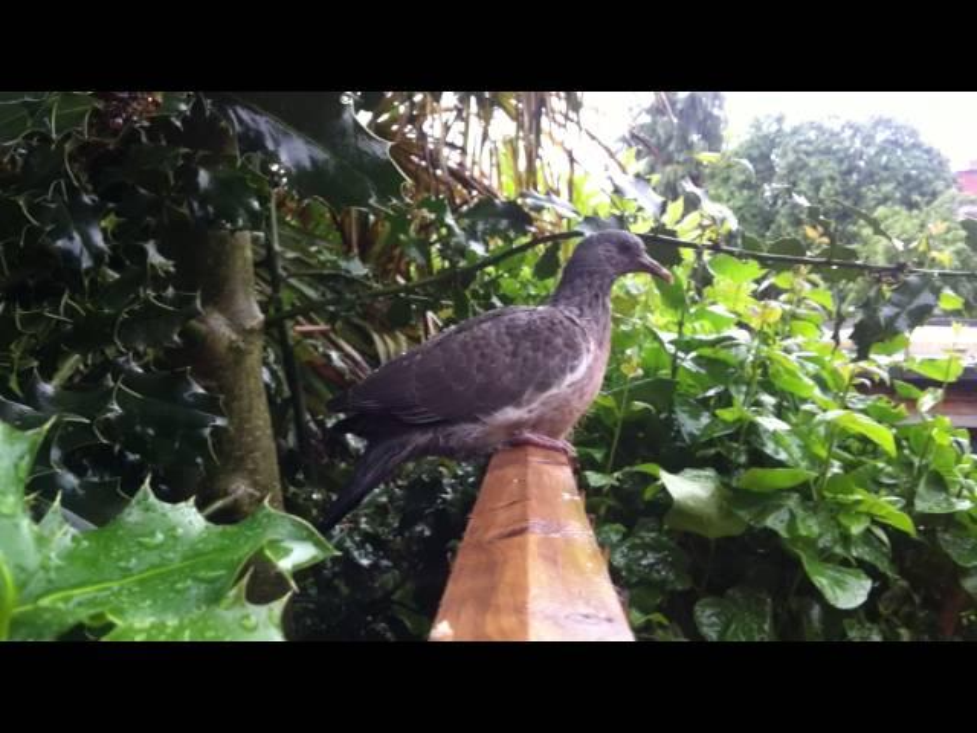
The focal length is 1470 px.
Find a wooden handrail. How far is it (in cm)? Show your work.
Location: (530, 561)
Opposite edges: (522, 446), (535, 640)
Apparent span = √((535 - 522)² + (640 - 446)²) = 194 px
True span ≈ 11.2 cm
Depth = focal length × true span / apparent span = 1470 × 11.2 / 194 = 84.9 cm
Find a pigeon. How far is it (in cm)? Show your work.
Location: (492, 377)
Opposite edges: (321, 524), (663, 268)
Apparent span = √((663 - 321)² + (524 - 268)²) = 427 px
True span ≈ 38.8 cm
Depth = focal length × true span / apparent span = 1470 × 38.8 / 427 = 133.6 cm
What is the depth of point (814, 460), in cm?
120.4
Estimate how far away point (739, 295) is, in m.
1.37
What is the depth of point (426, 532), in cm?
144.1
